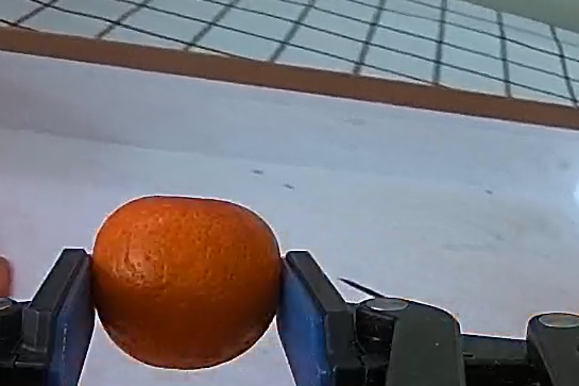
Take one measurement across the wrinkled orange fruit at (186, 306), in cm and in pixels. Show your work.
True size ~ 3.1 cm
Edge pixels: (186, 198), (186, 368)
Apparent size = 368 - 198 = 170 px
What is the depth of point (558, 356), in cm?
8.3
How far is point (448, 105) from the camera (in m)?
0.333
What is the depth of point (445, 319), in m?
0.094
